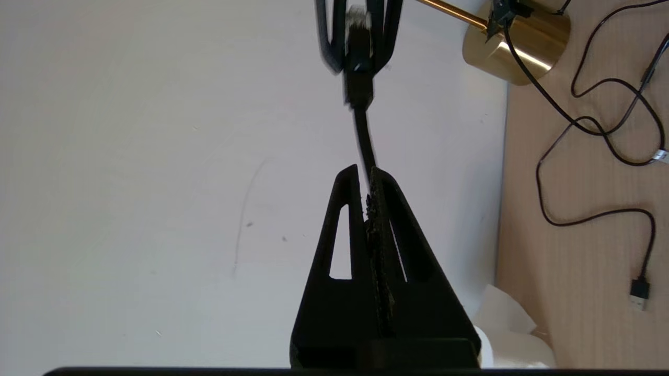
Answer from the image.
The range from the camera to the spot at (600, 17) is forty-eight centimetres.
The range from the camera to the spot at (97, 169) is thirty-nine centimetres.
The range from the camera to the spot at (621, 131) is forty-one centimetres.
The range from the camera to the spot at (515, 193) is fifty-three centimetres.
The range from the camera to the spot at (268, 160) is forty-five centimetres.
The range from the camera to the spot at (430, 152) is fifty-three centimetres.
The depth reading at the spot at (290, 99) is forty-eight centimetres.
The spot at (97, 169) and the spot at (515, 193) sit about fifty-eight centimetres from each other.
